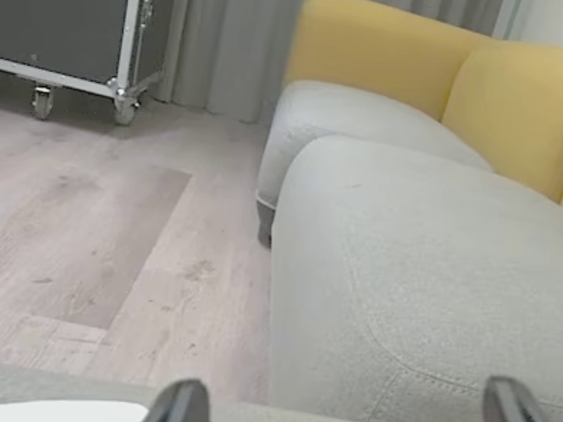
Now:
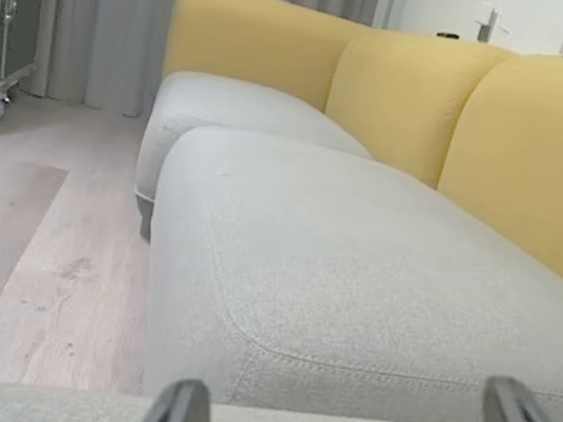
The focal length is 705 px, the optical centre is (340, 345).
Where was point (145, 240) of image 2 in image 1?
[265, 245]
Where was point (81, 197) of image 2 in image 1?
[203, 200]
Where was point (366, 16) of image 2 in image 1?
[488, 26]
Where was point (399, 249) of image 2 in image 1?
[538, 269]
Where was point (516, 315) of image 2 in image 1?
out of view
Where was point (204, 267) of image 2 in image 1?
[341, 280]
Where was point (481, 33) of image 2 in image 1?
out of view
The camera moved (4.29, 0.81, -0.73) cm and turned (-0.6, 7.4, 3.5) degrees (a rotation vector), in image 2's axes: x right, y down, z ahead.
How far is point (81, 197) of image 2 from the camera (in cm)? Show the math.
Same point in image 1: (203, 200)
Lens distortion: small
With the camera's turn undone = (203, 200) rotated by (0.6, -7.4, -3.5) degrees = (96, 199)
Disparity in x = 96 − 81 = 15 px
Pixels from centre = 96 − 340 = -244 px
Depth = (focal length × move right − pixels from centre × move ahead) / disparity = (705 × 4.29 − (-244) × (-0.73)) / 15 = (3024.45 − 178.12) / 15 = 2846.33 / 15 = 189.8 cm
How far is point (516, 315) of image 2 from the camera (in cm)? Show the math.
Same point in image 1: out of view, so can't triangulate
Depth ≈ 72.7 cm
